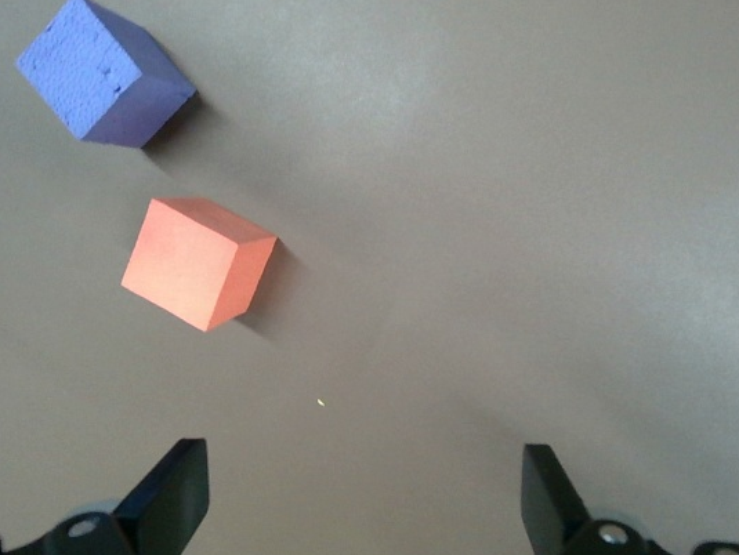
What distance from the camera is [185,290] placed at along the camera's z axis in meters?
0.329

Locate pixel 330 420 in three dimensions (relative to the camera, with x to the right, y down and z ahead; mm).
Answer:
(-27, 102, 387)

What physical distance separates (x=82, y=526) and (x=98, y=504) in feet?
1.275

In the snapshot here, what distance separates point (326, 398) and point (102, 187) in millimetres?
222

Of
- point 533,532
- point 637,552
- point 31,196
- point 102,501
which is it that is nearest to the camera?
point 637,552

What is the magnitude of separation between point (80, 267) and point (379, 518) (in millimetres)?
288

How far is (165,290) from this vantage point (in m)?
0.332

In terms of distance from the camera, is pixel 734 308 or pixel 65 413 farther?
pixel 65 413

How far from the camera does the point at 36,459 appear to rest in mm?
445

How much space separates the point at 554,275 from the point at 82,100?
12.04 inches

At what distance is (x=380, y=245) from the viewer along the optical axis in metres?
0.359

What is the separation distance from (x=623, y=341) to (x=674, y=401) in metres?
0.052

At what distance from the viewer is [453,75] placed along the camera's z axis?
0.332 metres

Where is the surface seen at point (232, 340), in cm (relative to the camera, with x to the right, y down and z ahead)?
(-9.8, 4.5, 39.3)

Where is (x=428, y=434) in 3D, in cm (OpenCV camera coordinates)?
(4.2, 11.0, 37.4)

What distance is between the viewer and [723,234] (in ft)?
1.031

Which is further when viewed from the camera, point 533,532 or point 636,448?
point 636,448

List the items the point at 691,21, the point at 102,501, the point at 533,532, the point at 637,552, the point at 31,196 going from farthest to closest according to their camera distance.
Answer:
the point at 102,501 → the point at 31,196 → the point at 691,21 → the point at 533,532 → the point at 637,552

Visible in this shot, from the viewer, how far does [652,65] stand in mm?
308

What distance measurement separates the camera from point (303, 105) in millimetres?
354

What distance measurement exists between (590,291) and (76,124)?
33.0cm

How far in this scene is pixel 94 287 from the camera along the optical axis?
40.9 centimetres

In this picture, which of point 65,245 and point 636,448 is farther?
point 65,245
